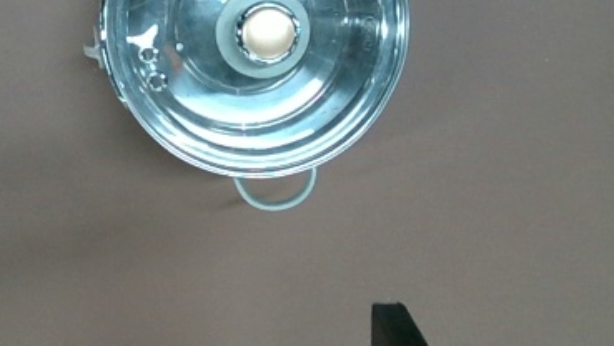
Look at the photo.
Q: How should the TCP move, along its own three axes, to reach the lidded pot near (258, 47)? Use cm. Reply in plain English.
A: You'd move 3.7cm to the right, 5.0cm up and 30.2cm forward.
